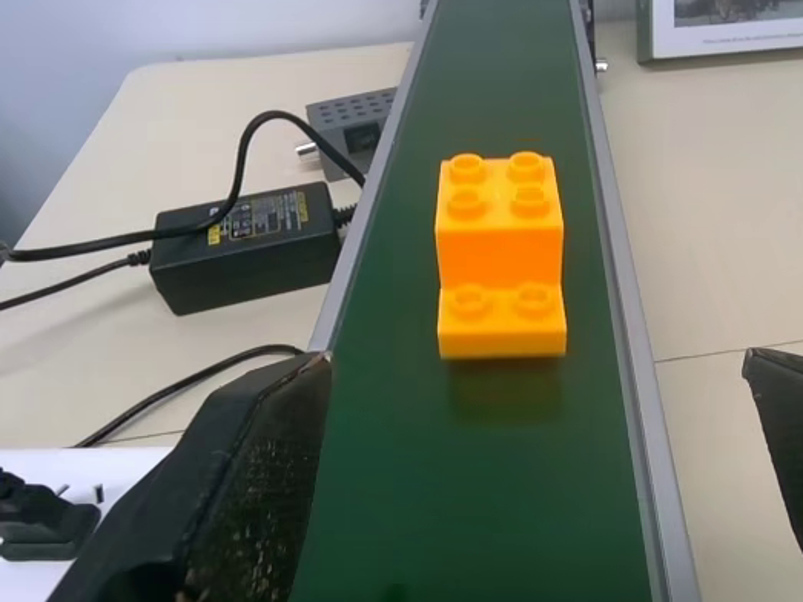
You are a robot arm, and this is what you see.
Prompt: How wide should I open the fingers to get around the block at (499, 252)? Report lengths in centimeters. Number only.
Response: 3.2

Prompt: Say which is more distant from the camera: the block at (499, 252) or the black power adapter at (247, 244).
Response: black power adapter

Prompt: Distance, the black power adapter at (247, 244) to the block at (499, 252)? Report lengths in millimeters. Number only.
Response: 188

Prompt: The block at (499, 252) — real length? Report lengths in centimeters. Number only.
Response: 5.4

